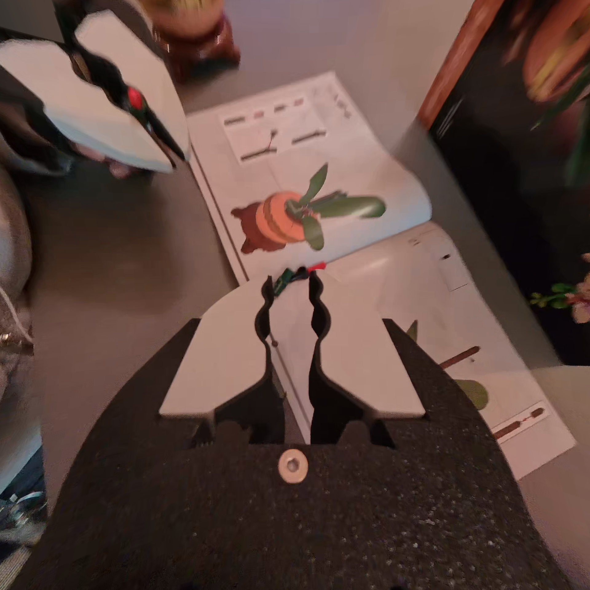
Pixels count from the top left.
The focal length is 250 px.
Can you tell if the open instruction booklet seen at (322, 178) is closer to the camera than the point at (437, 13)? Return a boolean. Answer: true
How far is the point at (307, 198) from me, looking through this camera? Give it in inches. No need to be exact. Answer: 9 inches
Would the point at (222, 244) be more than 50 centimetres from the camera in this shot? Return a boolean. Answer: false
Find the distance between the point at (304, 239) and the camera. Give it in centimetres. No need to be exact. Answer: 20 centimetres
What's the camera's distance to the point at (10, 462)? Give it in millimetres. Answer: 215 millimetres
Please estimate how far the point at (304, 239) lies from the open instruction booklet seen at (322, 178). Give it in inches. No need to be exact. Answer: 3 inches
